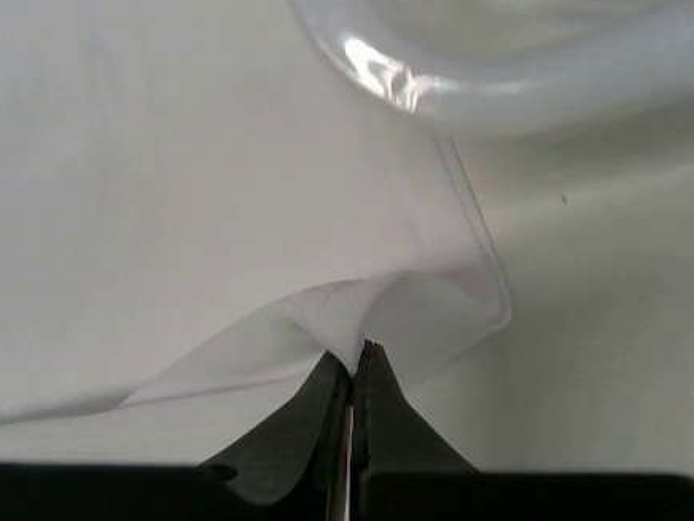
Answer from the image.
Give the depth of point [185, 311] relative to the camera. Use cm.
24.0
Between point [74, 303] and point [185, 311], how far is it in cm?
4.6
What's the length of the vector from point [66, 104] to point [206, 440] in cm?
13.7
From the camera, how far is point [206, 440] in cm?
24.8
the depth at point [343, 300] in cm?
22.4
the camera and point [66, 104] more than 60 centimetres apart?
no
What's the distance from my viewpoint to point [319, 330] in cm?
22.4
